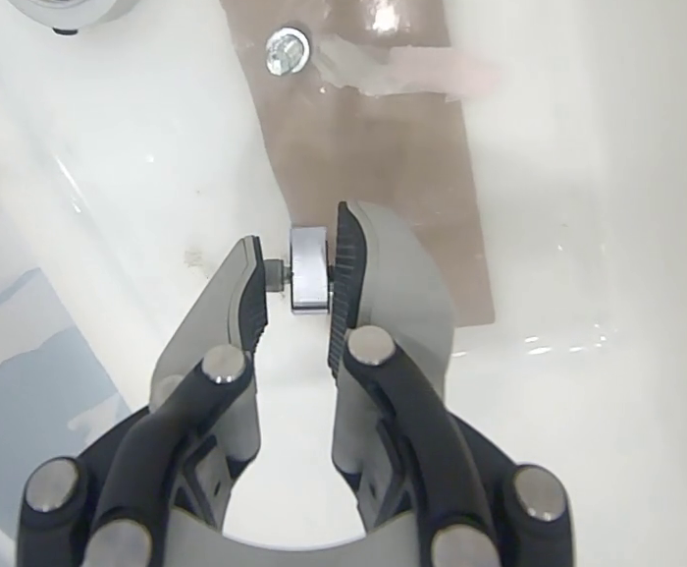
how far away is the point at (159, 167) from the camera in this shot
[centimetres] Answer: 15.0 centimetres
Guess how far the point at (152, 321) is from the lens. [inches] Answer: 7.6 inches
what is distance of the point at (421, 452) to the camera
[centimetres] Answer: 7.3 centimetres
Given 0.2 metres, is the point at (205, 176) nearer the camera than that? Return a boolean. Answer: true
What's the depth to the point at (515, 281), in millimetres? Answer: 167 millimetres
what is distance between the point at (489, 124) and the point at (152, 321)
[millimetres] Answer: 159 millimetres
